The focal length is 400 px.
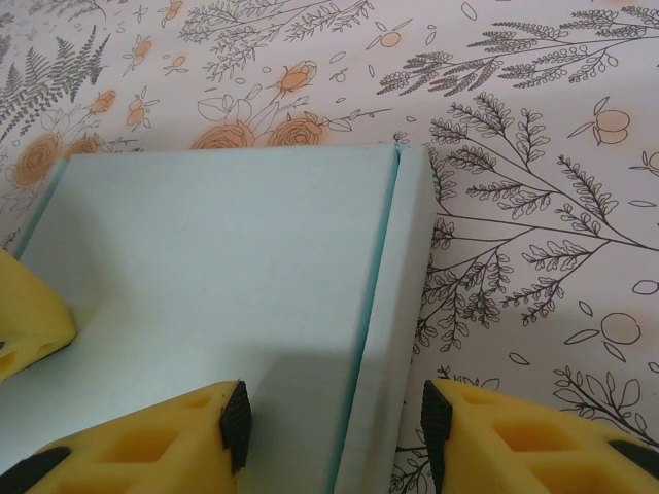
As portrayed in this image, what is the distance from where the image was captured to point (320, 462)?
8.9 centimetres

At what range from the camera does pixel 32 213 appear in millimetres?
161

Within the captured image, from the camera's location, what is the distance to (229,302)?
0.112m

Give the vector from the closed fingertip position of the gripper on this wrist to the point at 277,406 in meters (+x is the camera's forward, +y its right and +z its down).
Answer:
(0.003, -0.014, 0.003)

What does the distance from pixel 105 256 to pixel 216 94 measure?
0.384 feet

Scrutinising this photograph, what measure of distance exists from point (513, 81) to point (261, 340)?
13.2 cm

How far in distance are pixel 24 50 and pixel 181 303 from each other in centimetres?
35.0

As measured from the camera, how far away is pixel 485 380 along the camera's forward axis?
0.116 metres

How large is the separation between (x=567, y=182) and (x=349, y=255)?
0.261ft

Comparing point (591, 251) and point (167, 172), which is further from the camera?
point (167, 172)

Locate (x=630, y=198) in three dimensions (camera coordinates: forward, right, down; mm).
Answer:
(121, 91, -15)

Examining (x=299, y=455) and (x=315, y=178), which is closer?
(x=299, y=455)

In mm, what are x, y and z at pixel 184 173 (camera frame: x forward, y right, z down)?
(138, -51, -25)

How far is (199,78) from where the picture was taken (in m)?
0.225

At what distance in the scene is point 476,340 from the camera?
12.1cm

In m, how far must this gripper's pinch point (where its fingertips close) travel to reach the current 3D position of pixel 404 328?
0.028

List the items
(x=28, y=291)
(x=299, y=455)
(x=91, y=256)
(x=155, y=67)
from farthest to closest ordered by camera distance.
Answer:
1. (x=155, y=67)
2. (x=91, y=256)
3. (x=28, y=291)
4. (x=299, y=455)

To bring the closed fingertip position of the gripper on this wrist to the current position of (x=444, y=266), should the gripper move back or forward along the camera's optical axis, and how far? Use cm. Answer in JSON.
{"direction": "forward", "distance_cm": 4.1}

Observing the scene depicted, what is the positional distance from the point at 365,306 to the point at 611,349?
0.228ft

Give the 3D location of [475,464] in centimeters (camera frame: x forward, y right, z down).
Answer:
(6.4, 2.3, 3.5)

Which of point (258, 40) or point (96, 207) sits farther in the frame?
point (258, 40)

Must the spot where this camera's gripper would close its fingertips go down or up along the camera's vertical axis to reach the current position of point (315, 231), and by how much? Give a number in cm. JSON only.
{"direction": "up", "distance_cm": 4.0}

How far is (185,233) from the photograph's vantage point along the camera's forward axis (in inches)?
5.00

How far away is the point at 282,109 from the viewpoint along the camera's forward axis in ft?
0.627

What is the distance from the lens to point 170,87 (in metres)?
0.232

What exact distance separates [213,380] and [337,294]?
0.039 m

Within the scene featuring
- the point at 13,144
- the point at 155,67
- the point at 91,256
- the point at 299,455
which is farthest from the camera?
the point at 13,144
